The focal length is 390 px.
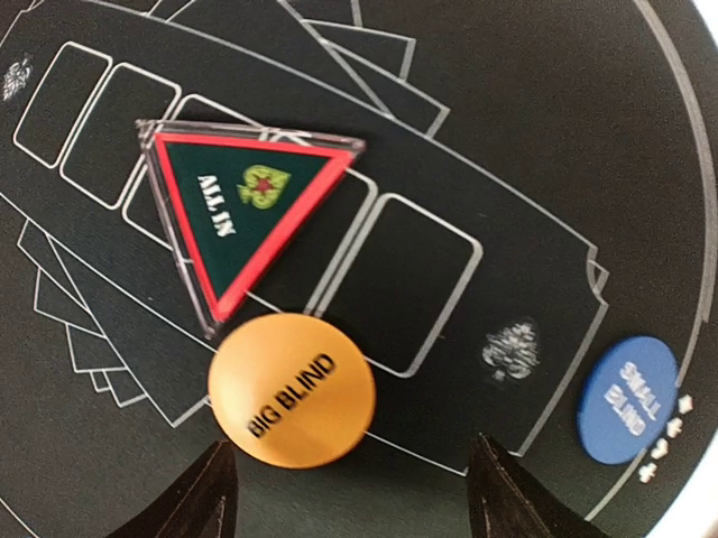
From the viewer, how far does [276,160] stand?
0.351 feet

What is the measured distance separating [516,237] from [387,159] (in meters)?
0.04

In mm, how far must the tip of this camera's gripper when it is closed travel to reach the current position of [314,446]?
18

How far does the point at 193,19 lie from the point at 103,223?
7.6cm

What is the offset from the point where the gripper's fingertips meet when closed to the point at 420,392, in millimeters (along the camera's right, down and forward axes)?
(20, -14, 17)

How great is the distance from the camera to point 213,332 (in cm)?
11.1

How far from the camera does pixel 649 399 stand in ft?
0.35

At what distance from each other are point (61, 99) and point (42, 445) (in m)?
0.14

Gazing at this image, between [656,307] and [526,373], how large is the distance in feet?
0.20

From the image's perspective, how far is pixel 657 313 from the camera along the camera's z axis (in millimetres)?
110

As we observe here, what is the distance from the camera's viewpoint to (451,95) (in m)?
0.11

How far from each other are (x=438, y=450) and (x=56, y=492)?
0.518 feet

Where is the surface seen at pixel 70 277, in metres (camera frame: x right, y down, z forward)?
(-0.097, 0.004, 0.110)

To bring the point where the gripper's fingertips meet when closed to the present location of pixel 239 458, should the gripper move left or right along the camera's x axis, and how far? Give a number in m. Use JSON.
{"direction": "left", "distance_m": 0.037}

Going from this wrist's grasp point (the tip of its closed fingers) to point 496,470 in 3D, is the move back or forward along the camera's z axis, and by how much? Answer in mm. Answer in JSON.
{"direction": "back", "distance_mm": 19}

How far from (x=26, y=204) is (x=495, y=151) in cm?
16.7

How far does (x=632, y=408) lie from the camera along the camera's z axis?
0.11 meters

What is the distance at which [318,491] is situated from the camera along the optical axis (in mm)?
112

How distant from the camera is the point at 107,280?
0.11m

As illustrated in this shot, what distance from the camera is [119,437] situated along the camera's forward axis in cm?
11.1

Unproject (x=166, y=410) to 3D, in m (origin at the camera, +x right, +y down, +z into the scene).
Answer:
(-0.060, 0.047, 0.111)

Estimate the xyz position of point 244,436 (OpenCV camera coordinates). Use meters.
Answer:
(-0.032, 0.052, 0.107)
